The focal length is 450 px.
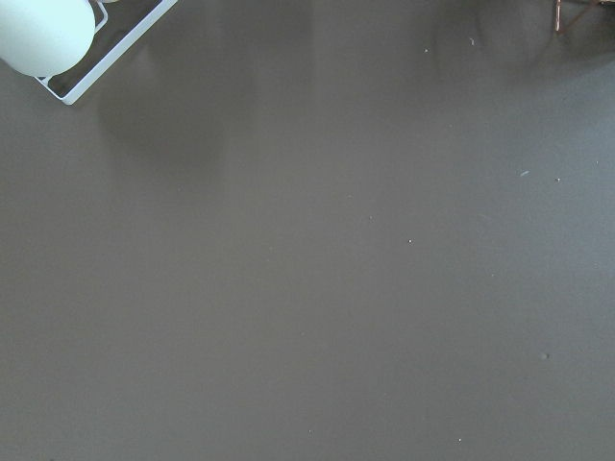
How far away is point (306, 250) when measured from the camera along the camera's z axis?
401mm

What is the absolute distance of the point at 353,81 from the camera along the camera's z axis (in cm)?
41.8

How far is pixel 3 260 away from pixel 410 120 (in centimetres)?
38.5

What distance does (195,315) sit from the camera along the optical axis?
0.39 m

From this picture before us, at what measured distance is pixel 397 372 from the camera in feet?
1.29

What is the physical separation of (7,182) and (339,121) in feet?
0.99

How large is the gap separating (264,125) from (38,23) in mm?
185

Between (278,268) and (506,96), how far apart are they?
270 millimetres

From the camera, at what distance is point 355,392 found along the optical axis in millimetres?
391

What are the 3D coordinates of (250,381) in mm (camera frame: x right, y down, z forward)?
(-50, 129, 388)

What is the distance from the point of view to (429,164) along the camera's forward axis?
0.41 metres

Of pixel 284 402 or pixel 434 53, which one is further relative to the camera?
pixel 434 53

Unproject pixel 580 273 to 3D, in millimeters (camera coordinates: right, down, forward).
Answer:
(251, 37, 410)

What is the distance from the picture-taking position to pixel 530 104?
424mm

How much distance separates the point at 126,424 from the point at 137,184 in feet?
0.68

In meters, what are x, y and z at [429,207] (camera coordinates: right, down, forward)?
(0.111, -0.023, 0.410)

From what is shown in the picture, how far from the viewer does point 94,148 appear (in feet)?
1.31

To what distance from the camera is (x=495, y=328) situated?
0.40 metres

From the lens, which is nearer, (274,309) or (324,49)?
(274,309)

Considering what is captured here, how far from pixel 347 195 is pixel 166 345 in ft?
0.68
